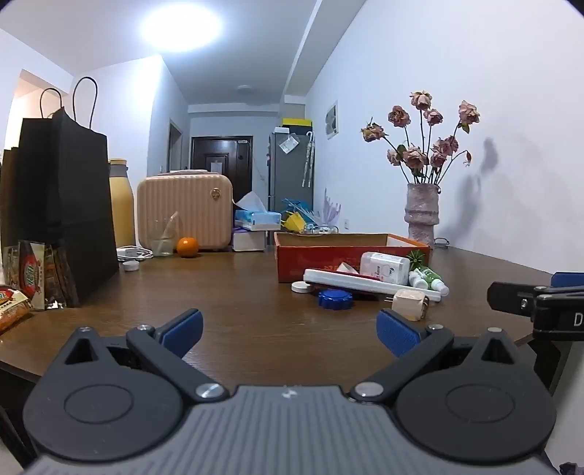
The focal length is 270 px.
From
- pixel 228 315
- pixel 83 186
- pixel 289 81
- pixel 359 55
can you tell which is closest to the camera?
pixel 228 315

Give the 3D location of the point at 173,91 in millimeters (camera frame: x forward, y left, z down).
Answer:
(3237, 1700, -2207)

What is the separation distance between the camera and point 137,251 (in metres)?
0.689

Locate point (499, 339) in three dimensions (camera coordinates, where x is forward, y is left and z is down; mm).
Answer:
(71, -73, 33)

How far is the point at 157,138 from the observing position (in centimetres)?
286.7

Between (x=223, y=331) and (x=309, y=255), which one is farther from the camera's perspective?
(x=309, y=255)

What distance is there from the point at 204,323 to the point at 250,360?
0.104 metres

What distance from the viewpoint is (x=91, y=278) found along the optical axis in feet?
1.327

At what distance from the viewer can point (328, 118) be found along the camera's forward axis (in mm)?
2635

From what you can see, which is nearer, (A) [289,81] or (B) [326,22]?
(B) [326,22]

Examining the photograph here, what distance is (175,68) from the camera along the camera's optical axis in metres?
2.830

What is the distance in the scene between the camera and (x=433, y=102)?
1021mm

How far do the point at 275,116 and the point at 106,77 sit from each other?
319.2cm

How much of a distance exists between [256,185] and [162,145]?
2138mm

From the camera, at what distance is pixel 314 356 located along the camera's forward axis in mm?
261

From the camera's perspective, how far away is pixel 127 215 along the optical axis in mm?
764

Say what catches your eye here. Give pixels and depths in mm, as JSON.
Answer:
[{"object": "dark brown wooden counter", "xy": [237, 292], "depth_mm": 456}]

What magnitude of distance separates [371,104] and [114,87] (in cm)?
290.9
